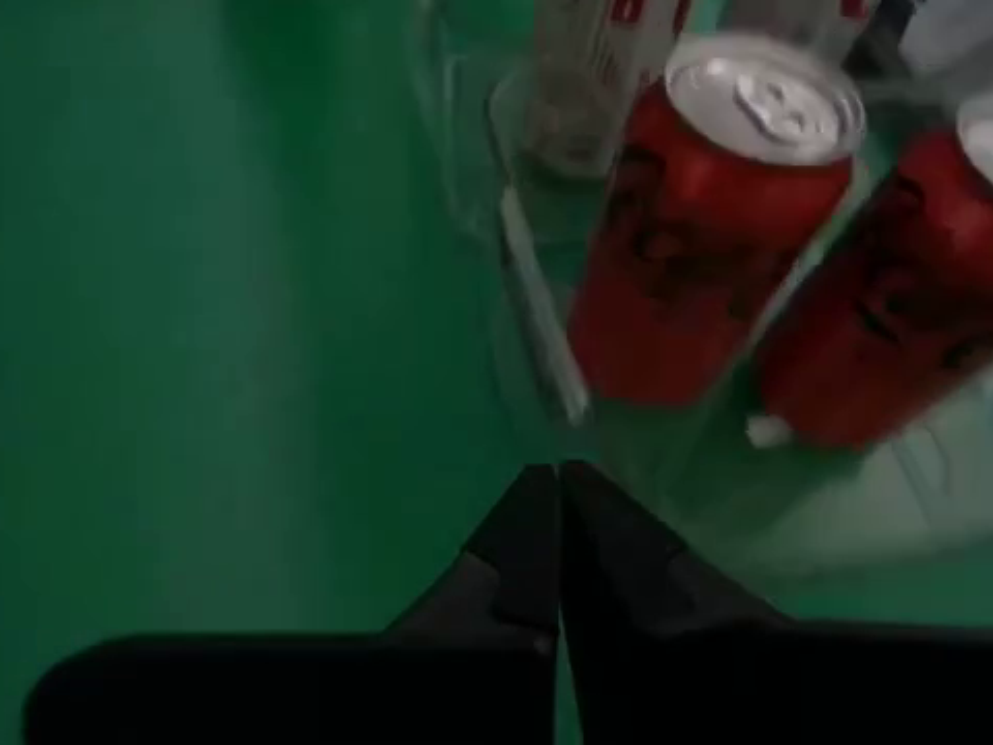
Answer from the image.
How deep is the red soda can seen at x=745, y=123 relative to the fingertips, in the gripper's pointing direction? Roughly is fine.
About 9 centimetres.
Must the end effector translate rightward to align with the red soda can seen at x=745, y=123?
yes
